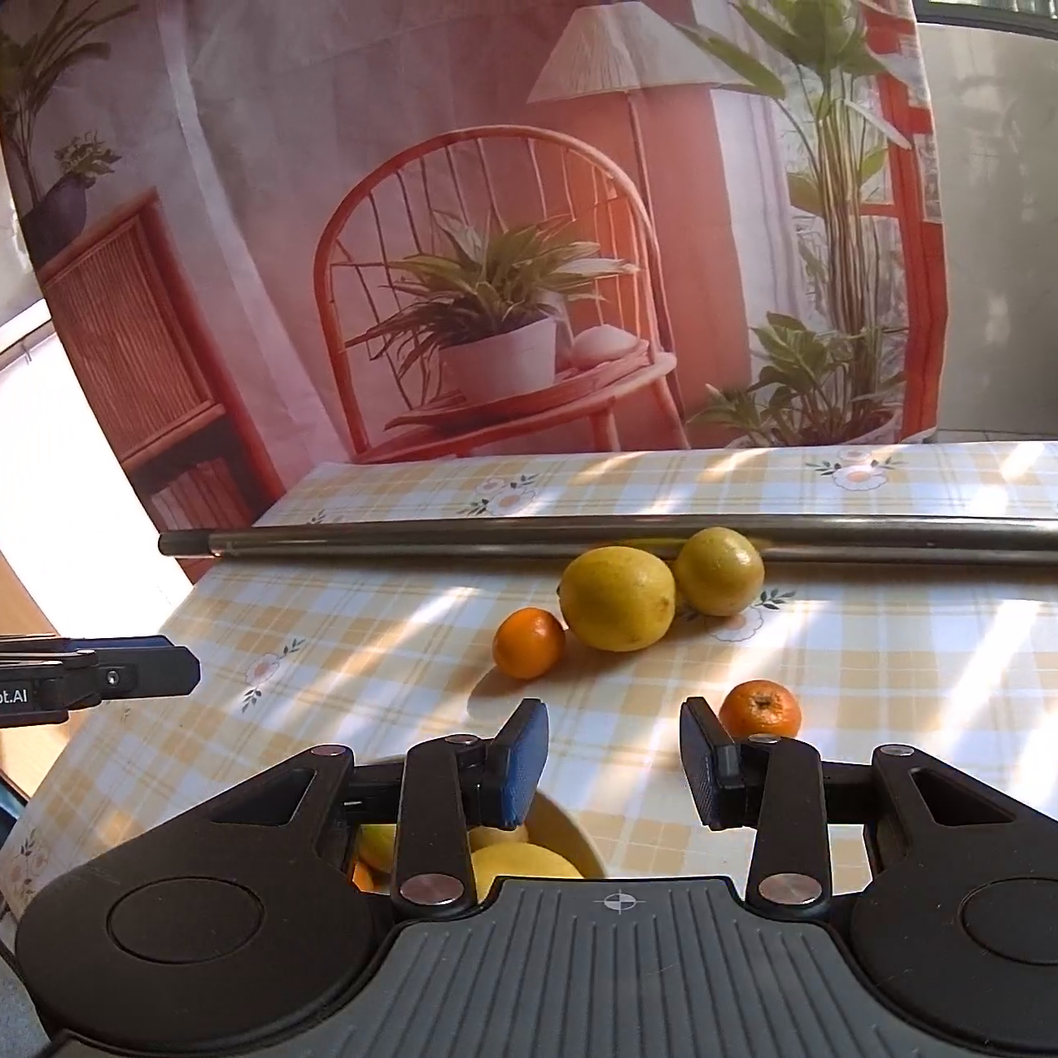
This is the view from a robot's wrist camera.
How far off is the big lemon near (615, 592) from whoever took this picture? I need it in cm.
Around 30 cm.
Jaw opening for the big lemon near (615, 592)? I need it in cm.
Around 6 cm.
